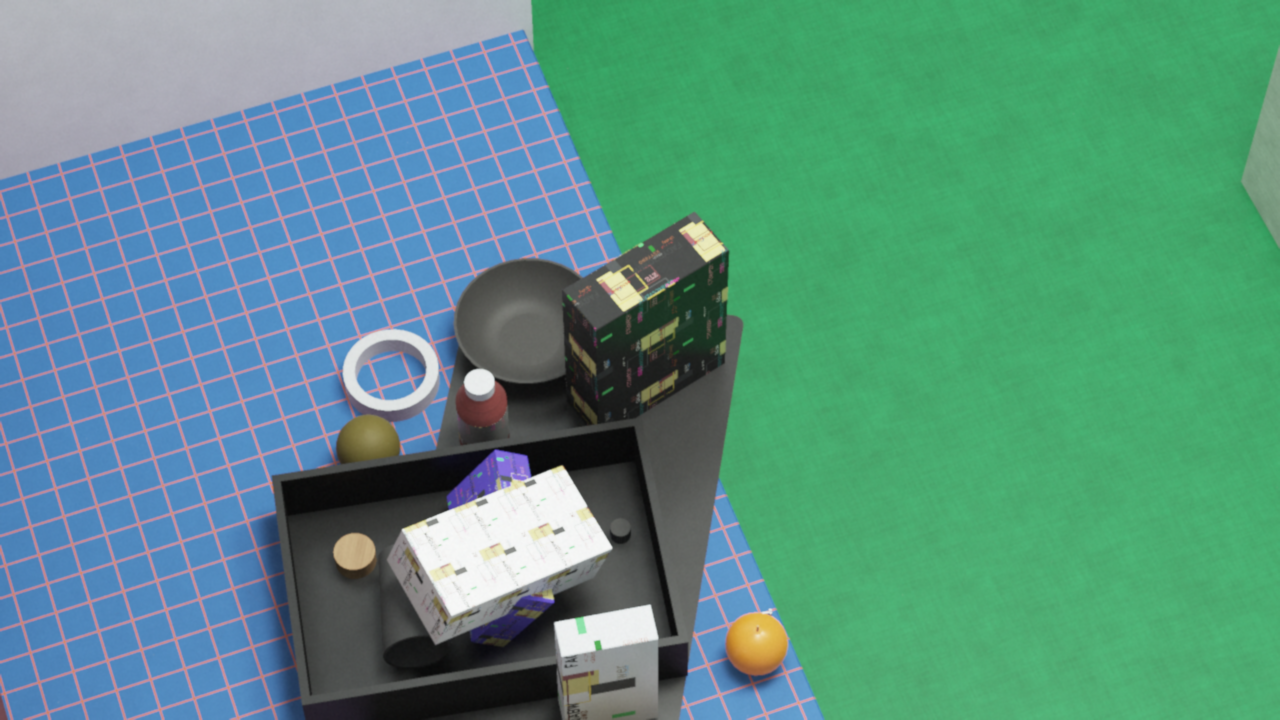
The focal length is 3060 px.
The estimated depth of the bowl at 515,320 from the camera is 10.7 ft.
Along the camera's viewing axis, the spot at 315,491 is 10.2 ft out.
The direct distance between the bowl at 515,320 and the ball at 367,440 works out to 0.8 ft.
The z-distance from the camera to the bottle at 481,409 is 10.2 ft.
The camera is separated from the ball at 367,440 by 10.3 ft.
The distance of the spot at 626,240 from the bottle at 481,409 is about 4.4 ft.
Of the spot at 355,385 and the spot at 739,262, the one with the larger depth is the spot at 739,262.
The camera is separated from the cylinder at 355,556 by 10.2 ft.
